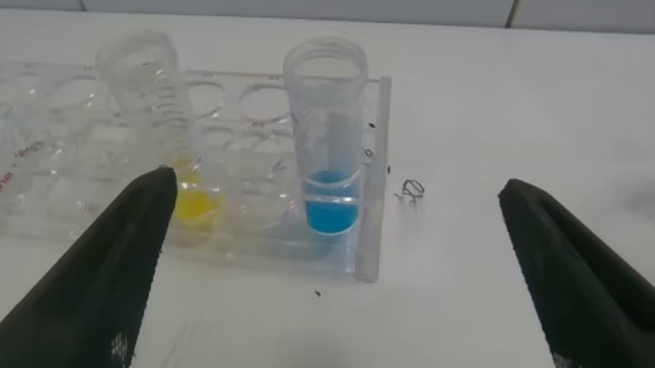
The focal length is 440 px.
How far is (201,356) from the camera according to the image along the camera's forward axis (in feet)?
0.692

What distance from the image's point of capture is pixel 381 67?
365 millimetres

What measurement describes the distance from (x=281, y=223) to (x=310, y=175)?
0.056 metres

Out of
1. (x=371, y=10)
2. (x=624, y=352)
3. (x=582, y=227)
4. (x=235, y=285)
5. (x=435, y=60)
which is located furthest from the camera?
(x=371, y=10)

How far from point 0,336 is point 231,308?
0.166 meters

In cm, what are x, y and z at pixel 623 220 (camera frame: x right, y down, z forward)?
(17.3, 2.2, 26.7)

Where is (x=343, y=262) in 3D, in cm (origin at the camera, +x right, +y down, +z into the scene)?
(0.8, 4.4, 24.5)

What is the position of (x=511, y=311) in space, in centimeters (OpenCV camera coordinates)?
(9.4, 6.6, 22.9)

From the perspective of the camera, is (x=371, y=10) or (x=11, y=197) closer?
(x=11, y=197)

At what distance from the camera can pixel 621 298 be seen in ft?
0.272

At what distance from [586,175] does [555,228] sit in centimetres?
22.3

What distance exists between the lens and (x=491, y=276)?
0.242 meters

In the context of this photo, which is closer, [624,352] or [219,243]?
[624,352]

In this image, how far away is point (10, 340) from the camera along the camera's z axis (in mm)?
66

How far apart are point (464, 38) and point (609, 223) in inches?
7.84

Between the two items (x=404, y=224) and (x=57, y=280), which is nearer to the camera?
(x=57, y=280)

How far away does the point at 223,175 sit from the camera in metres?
0.223

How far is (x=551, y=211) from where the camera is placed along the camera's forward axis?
0.339 feet

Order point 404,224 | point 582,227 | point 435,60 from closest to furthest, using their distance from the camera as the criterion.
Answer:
point 582,227 < point 404,224 < point 435,60

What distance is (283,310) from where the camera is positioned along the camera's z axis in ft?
0.746

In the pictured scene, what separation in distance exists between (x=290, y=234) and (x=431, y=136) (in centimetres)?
12.7

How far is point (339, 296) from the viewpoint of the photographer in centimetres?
23.3

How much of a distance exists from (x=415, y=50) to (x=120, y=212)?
330 mm
